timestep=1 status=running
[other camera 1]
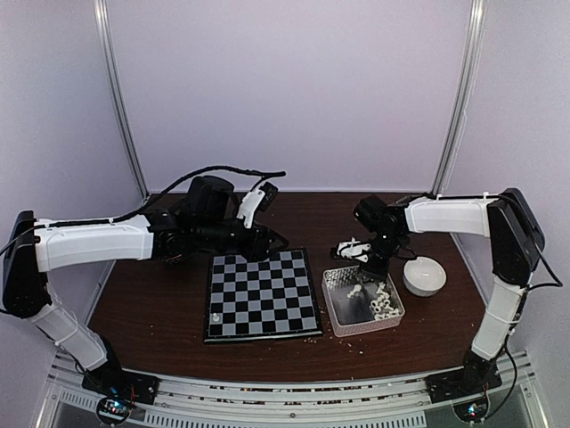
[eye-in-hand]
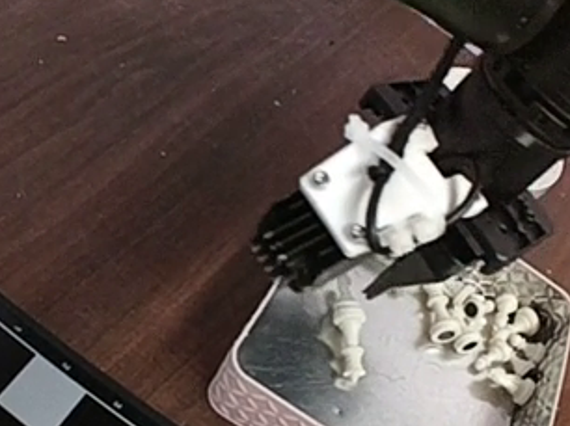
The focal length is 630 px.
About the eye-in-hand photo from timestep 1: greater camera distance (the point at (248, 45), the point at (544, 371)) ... the point at (248, 45)
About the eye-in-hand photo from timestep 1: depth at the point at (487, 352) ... 37.4cm
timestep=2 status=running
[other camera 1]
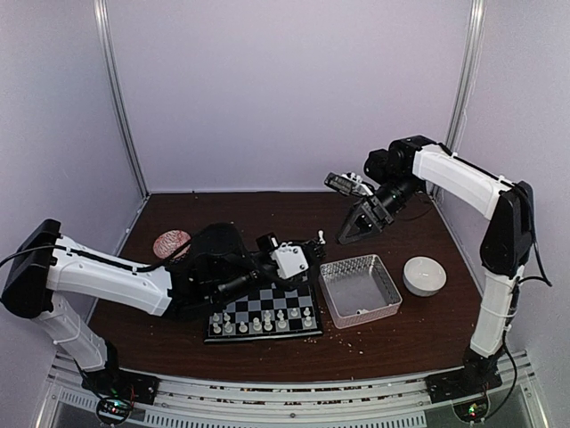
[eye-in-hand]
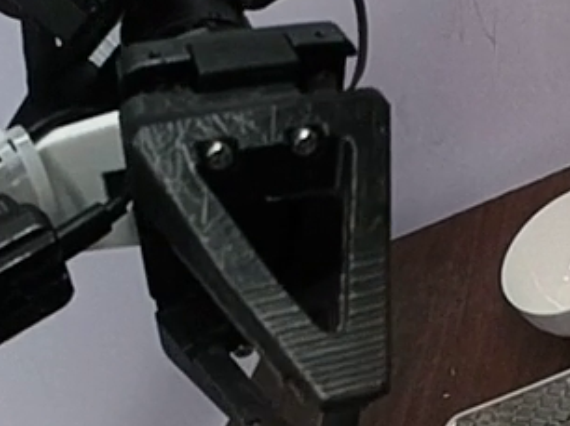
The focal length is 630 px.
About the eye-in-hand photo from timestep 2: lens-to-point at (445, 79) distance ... 65.3cm
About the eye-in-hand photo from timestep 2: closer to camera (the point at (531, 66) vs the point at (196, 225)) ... the point at (196, 225)
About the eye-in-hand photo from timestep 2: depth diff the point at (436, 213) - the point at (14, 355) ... 17.1cm
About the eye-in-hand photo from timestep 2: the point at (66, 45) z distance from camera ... 21.3cm
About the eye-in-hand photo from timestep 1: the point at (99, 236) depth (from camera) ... 35.2cm
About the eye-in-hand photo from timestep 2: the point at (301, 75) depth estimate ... 16.3cm
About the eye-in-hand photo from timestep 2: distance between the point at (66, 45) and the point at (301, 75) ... 10.0cm
